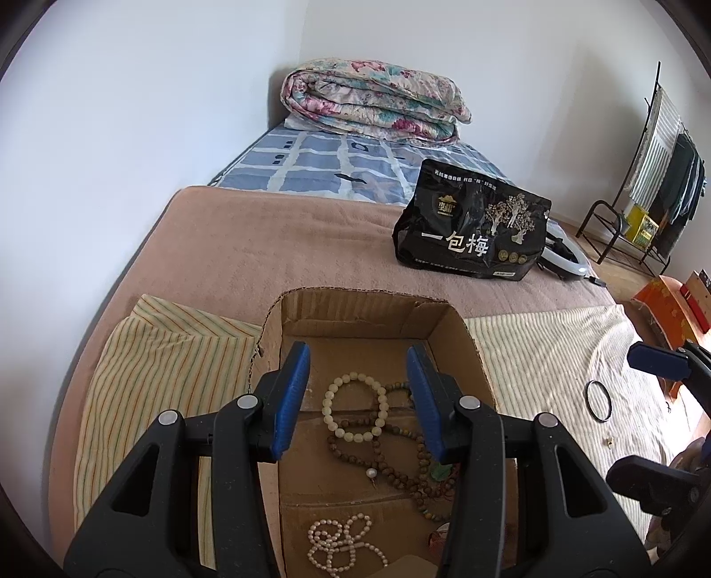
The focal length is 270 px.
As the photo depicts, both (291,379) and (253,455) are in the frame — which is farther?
(291,379)

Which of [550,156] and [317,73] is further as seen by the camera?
[550,156]

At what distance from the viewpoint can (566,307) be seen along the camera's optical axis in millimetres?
387

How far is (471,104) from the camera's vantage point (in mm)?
1230

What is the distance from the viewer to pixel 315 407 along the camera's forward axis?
210mm

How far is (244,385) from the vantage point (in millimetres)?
213

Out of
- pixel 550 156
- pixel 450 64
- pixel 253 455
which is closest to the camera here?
pixel 253 455

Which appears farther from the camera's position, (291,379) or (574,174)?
(574,174)

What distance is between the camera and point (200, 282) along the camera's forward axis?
0.949 feet

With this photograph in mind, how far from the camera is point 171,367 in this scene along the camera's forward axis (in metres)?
0.20

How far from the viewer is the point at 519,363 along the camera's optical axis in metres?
0.28

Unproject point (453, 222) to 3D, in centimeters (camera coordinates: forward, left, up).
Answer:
(34.6, -13.0, 7.8)

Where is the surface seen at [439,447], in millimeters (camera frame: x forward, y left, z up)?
(62, -22, -45)

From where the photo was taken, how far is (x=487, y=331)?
0.31 metres

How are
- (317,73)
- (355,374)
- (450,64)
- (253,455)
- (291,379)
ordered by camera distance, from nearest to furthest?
(253,455), (291,379), (355,374), (317,73), (450,64)

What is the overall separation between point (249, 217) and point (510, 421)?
0.42 metres

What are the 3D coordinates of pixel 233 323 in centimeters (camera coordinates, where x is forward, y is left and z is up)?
(25.7, 12.5, -4.3)

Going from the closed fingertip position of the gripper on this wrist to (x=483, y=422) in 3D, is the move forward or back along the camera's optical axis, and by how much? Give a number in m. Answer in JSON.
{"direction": "back", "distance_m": 0.067}

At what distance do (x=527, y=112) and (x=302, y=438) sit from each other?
190.0 cm

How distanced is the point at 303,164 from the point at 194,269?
452 millimetres

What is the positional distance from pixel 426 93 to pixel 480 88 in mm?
689

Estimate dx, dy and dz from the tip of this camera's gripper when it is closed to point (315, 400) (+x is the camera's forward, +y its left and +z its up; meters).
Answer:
(0.084, 0.034, -0.066)

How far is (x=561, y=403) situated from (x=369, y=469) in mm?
251

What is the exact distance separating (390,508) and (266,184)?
57.1 centimetres

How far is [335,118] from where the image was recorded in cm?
89.2

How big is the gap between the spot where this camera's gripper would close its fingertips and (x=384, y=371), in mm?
131

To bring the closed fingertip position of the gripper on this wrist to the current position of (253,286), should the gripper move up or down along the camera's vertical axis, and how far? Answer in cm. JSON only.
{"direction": "up", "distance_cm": 2.7}
